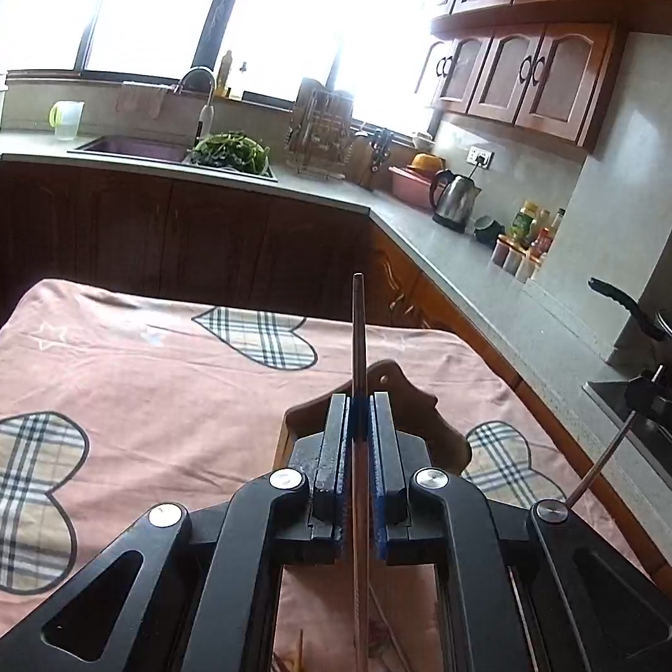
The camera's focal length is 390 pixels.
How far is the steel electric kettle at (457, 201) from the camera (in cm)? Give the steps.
True span ≈ 19.4 cm
Edges: (430, 190), (472, 208)
Apparent span = sqrt((472 - 430)^2 + (208 - 190)^2) = 46 px
Distance = focal length * true span / apparent span = 390 * 19.4 / 46 = 164.5 cm
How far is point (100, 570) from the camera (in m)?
0.049
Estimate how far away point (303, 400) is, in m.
0.499
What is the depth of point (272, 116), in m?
1.647
